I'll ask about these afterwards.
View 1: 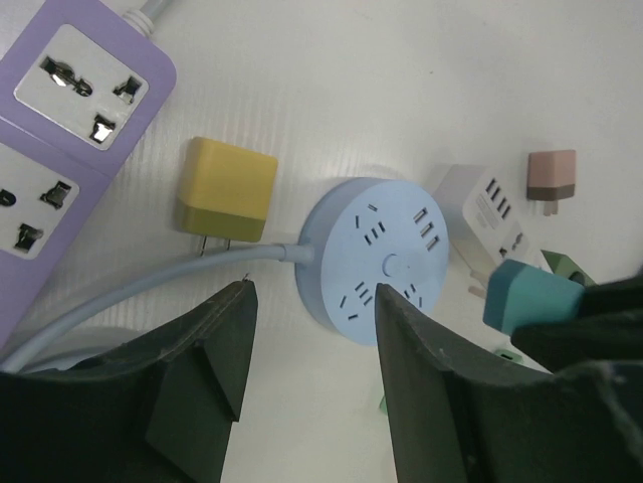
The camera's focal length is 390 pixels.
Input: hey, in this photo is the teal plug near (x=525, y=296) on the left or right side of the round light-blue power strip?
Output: right
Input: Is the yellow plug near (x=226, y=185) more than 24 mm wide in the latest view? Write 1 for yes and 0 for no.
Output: 1
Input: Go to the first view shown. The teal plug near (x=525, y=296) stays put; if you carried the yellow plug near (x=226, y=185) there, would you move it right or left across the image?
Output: right
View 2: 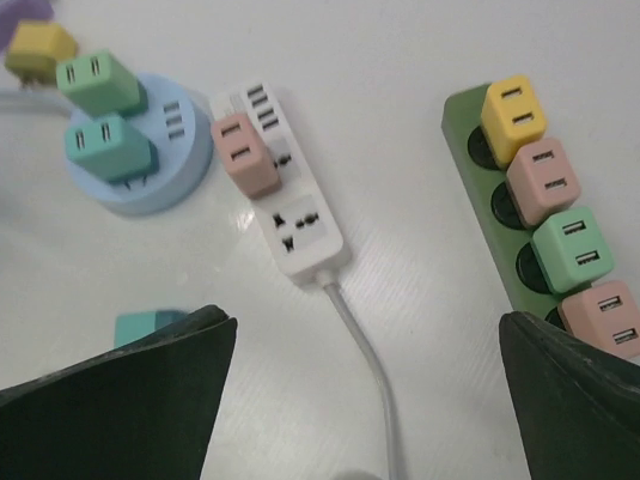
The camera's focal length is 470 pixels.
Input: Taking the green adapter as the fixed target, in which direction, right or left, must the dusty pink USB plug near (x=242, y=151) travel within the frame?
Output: right
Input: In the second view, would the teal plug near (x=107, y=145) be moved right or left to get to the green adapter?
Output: right
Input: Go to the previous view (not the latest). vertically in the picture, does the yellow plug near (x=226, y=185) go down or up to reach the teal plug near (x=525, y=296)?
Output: down
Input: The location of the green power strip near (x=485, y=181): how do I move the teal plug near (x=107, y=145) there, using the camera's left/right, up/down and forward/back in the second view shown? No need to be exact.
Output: 245 mm right, 21 mm down, 16 mm forward
